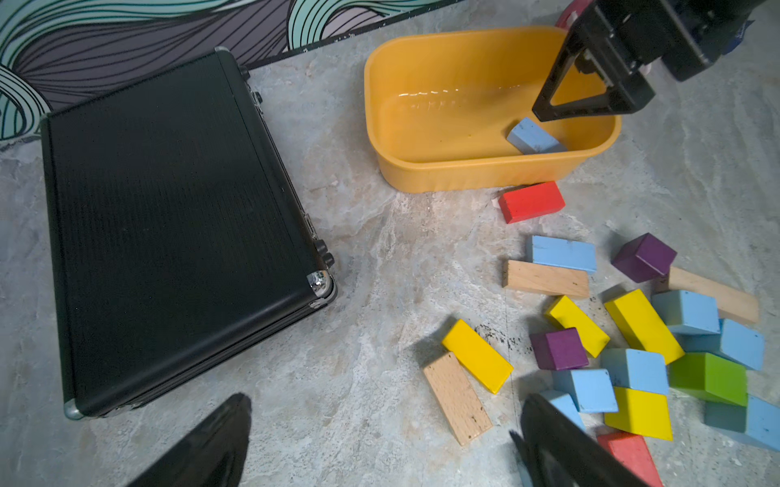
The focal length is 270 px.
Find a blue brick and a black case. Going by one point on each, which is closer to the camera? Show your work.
Blue brick: at (556, 252), depth ≈ 27.3 cm
Black case: at (191, 259), depth ≈ 22.8 cm
Comparison: 22.8 < 27.3
Closer to the camera: black case
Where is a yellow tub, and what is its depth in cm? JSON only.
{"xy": [453, 87], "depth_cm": 35.1}
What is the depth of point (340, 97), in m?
0.368
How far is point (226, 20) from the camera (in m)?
0.368
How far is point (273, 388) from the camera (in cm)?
25.5
